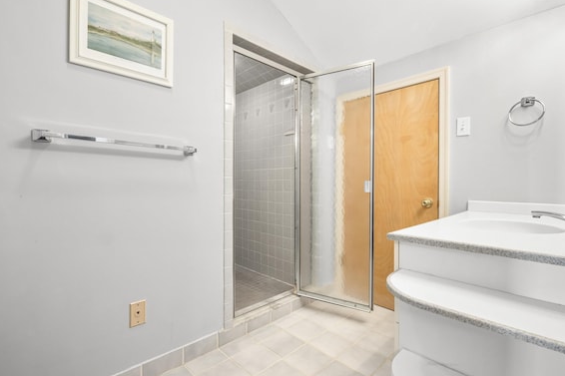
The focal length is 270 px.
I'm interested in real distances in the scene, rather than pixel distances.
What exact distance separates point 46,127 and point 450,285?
1676 mm

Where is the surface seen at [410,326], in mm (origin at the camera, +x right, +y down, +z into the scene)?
(478, 519, 980)

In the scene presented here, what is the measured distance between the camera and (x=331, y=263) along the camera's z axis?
2228 mm

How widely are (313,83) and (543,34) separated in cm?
145

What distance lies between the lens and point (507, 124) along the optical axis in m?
1.72

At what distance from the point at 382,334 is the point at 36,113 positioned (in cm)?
224

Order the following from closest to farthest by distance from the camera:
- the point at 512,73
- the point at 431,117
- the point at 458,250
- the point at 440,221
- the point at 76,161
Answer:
the point at 458,250
the point at 76,161
the point at 440,221
the point at 512,73
the point at 431,117

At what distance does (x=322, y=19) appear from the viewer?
6.82ft

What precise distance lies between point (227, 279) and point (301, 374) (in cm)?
69

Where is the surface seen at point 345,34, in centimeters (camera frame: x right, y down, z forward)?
(50, -121, 217)

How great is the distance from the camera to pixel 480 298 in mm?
808

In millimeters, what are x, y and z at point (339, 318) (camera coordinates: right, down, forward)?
(444, 1016, 2040)

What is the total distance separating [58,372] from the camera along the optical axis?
3.66 feet

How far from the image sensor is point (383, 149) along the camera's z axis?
2.24 meters

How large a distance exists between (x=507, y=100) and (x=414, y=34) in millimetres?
775

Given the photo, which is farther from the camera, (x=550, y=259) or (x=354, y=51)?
(x=354, y=51)

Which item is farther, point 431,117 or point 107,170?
point 431,117

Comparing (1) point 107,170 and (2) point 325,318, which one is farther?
(2) point 325,318

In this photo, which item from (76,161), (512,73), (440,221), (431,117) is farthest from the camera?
(431,117)

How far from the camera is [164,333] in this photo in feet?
4.70

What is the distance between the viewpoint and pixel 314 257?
2.34 m

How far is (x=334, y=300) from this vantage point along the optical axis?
2.09 meters

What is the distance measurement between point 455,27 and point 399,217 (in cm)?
138
